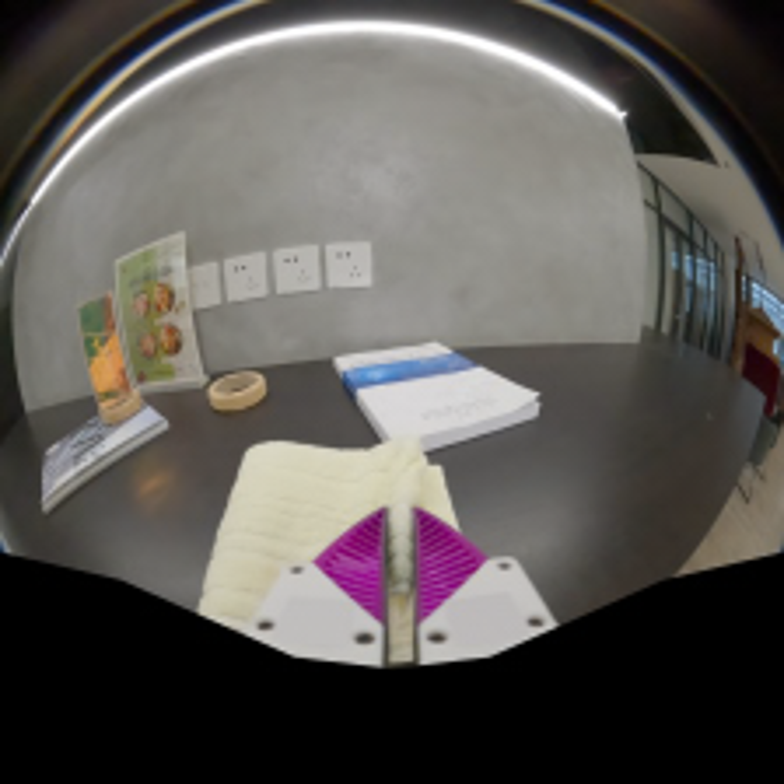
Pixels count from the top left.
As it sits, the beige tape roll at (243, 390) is 30 mm tall.
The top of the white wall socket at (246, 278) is 229 mm above the table.
